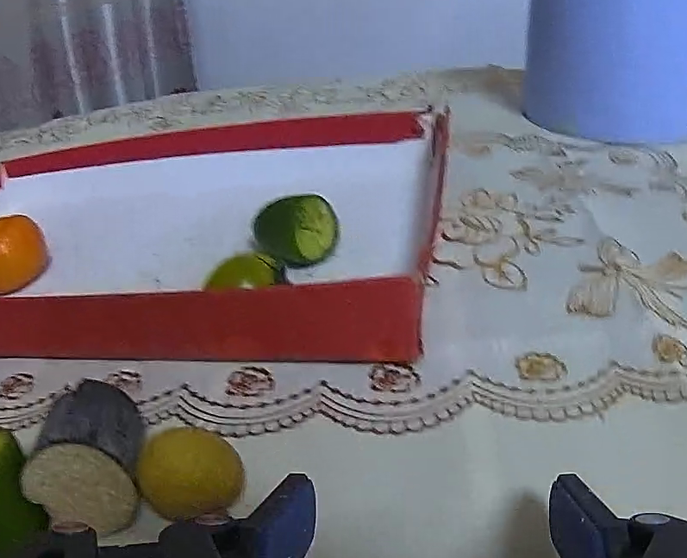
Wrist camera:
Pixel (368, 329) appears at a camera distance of 21.7 cm.
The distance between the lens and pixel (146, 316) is 22.7 cm.
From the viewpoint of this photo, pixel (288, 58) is 122.1 cm away.
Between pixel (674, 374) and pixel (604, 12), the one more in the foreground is pixel (674, 374).
